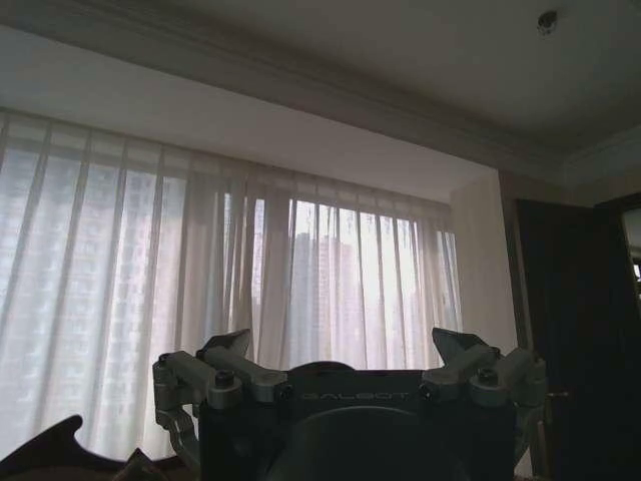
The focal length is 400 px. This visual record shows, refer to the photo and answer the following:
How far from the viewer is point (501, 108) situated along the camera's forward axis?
227.0 centimetres

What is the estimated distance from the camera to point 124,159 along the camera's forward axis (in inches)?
90.64

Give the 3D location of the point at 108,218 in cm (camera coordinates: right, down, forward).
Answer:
(-119.7, -14.8, 219.5)

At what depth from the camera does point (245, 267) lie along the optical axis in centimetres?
250.8

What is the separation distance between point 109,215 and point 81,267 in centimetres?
31.6

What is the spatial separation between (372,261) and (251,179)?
1.070m

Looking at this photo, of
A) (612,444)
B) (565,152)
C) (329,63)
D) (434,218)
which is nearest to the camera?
(329,63)

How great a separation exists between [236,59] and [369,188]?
5.332ft

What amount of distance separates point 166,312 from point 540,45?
2326 mm

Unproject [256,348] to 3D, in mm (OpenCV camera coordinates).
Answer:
(-400, 624, 2397)

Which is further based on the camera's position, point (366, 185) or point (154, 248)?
point (366, 185)

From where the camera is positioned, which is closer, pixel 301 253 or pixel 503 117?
pixel 503 117

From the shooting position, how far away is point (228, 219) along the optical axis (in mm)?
2526

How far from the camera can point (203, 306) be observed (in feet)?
7.671

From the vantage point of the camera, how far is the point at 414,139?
217.8 centimetres

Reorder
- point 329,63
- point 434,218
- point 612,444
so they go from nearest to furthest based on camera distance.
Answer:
point 329,63 → point 612,444 → point 434,218

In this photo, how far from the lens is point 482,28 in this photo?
5.522 feet

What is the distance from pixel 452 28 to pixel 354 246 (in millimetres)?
1617

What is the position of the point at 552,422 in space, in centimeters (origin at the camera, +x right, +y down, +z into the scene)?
(118.5, 91.4, 202.2)

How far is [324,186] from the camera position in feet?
9.695

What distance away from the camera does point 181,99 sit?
1.811 m

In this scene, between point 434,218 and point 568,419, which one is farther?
point 434,218

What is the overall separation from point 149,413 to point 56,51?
1682 millimetres
